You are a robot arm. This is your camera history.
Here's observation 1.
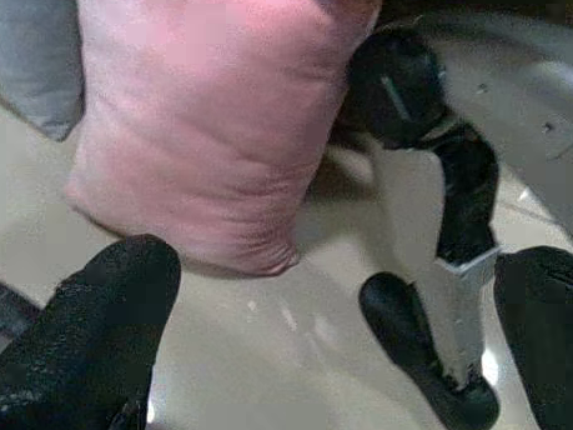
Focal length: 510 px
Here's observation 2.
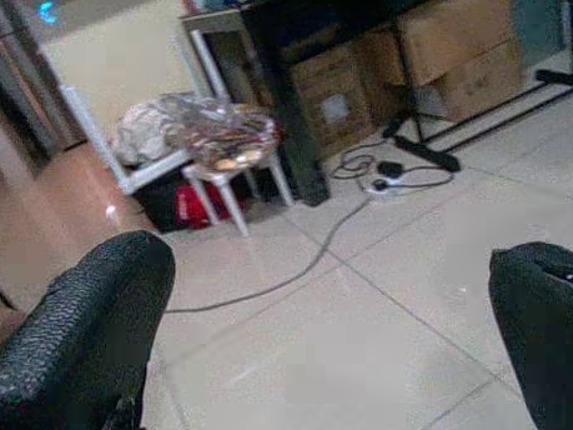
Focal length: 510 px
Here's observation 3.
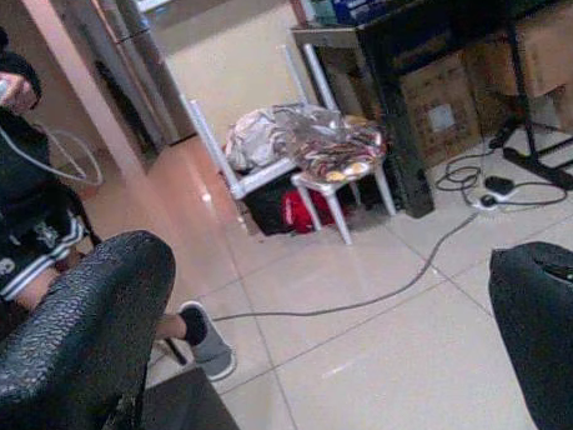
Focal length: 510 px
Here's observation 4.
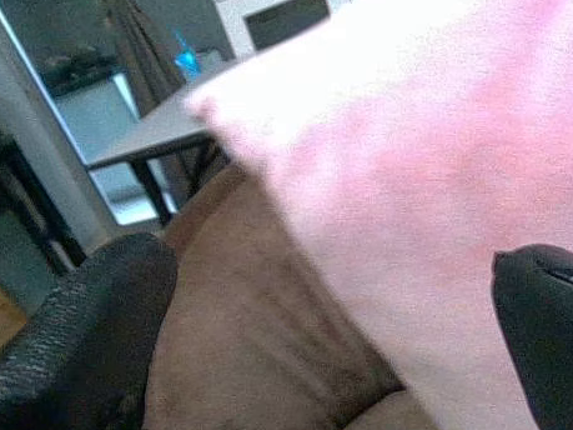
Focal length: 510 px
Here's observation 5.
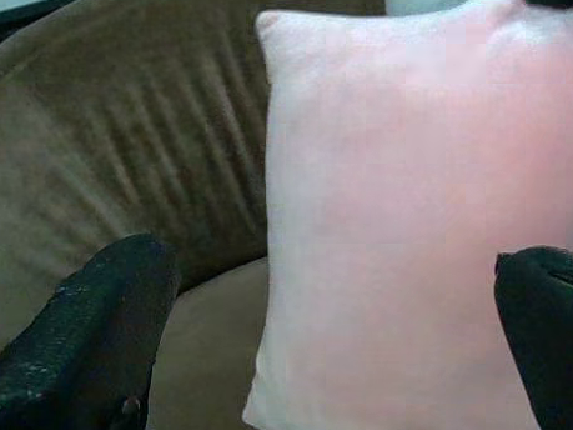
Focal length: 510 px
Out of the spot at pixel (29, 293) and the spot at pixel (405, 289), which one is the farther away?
spot at pixel (29, 293)

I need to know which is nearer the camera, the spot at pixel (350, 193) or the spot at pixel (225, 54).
spot at pixel (350, 193)

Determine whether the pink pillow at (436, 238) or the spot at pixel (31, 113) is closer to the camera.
pink pillow at (436, 238)

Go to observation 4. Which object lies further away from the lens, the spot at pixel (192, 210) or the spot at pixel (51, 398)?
spot at pixel (192, 210)

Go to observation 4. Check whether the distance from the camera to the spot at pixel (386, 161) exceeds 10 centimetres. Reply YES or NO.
YES

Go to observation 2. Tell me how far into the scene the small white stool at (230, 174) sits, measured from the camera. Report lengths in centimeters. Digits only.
164.7

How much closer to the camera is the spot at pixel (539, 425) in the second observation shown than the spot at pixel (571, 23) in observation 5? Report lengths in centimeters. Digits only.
21.5

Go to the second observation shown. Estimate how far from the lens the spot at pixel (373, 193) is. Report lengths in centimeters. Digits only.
165.7

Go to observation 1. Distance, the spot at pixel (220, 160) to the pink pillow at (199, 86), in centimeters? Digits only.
7.2

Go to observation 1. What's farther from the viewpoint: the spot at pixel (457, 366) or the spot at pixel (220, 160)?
spot at pixel (457, 366)

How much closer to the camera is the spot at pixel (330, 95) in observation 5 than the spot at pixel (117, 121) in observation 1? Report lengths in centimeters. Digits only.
7.3

